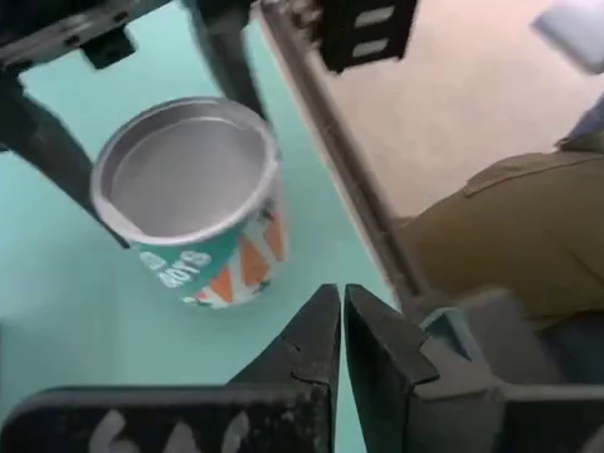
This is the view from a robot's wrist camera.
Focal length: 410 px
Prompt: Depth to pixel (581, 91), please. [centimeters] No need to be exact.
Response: 152

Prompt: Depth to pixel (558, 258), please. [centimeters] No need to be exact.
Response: 45

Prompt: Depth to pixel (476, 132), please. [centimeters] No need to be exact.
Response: 142

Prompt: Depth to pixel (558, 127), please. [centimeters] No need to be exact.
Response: 142

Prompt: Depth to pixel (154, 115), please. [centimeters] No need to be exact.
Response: 15

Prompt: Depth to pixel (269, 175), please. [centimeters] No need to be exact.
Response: 13

